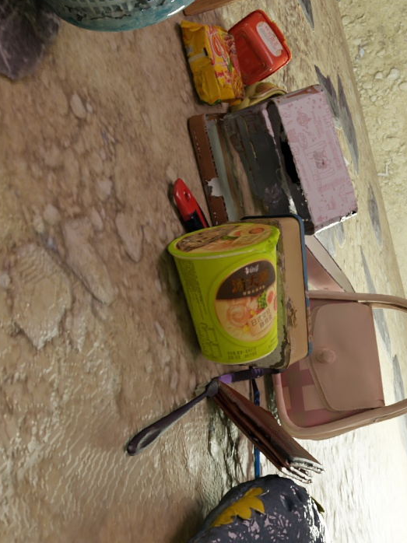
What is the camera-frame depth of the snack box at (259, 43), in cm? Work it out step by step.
Edge pixels: (244, 17), (270, 76)
Actual size parallel to the image plane ~ 9.4 cm
Apparent size = sqrt((270 - 244)**2 + (76 - 17)**2) = 64 px
Focal length ~ 710 px
Depth = focal length * actual size / apparent size = 710 * 9.4 / 64 = 104.3 cm
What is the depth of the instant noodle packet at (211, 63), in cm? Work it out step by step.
Edge pixels: (197, 22), (216, 104)
Actual size parallel to the image plane ~ 10.8 cm
Apparent size = sqrt((216 - 197)**2 + (104 - 22)**2) = 84 px
Depth = focal length * actual size / apparent size = 710 * 10.8 / 84 = 91.3 cm
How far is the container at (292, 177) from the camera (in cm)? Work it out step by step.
Edge pixels: (247, 175), (339, 148)
Actual size parallel to the image plane ~ 14.2 cm
Apparent size = sqrt((339 - 247)**2 + (175 - 148)**2) = 96 px
Depth = focal length * actual size / apparent size = 710 * 14.2 / 96 = 105.0 cm
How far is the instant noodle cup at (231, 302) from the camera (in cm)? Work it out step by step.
Edge pixels: (232, 222), (232, 365)
Actual size parallel to the image plane ~ 14.6 cm
Apparent size = 365 - 222 = 143 px
Depth = focal length * actual size / apparent size = 710 * 14.6 / 143 = 72.5 cm
